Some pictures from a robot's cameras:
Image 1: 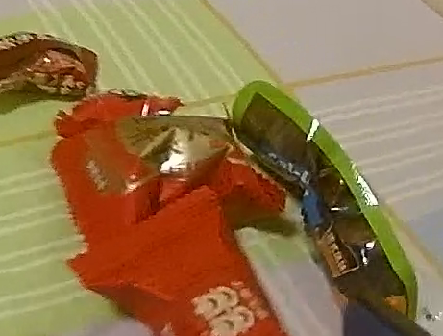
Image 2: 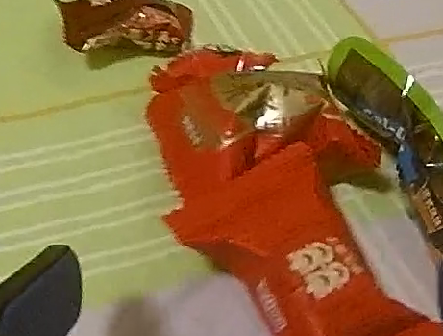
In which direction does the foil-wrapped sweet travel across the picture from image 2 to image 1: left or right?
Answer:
left
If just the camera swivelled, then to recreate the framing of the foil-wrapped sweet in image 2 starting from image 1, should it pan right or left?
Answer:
left
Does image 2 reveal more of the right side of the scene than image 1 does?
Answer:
no
